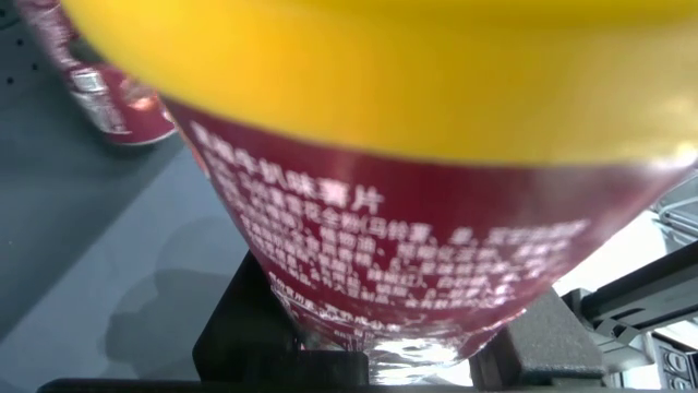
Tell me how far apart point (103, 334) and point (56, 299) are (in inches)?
1.63

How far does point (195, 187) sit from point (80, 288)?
0.113 meters

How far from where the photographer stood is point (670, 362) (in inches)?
12.71

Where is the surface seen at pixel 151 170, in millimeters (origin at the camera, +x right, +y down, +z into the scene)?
(-172, -29, 310)

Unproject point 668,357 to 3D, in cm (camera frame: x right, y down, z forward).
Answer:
(29.3, 14.0, 32.4)

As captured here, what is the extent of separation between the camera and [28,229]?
25.4 cm

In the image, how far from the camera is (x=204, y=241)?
0.925ft

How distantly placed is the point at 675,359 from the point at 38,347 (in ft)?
1.654

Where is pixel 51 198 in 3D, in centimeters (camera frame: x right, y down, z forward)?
(-22.8, -0.5, 27.1)

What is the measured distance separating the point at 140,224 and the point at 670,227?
0.896 meters

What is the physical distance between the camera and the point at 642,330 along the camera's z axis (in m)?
0.260

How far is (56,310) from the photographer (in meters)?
0.229

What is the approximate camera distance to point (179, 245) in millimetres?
276

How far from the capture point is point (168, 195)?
300mm

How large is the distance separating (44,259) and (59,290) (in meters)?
0.028

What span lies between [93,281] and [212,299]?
8.1 cm

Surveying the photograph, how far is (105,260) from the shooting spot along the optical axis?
25.5cm

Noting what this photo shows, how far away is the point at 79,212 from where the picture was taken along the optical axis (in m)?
0.271
